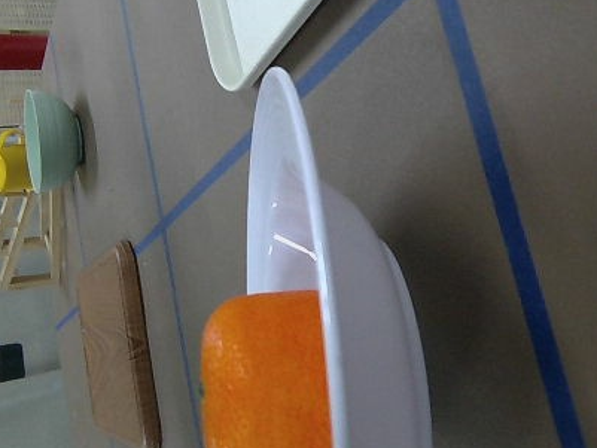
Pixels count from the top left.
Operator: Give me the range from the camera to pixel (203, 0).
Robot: roughly 41.3 cm
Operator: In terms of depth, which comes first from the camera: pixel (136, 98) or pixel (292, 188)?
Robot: pixel (292, 188)
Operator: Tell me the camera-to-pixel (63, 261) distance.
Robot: roughly 111.5 cm
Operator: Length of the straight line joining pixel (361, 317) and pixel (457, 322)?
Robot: roughly 10.7 cm
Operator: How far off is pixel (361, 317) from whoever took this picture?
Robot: roughly 16.2 cm
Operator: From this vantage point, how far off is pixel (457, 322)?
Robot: roughly 25.8 cm
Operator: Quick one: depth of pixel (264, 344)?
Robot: roughly 20.3 cm
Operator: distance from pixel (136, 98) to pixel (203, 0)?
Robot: roughly 22.7 cm
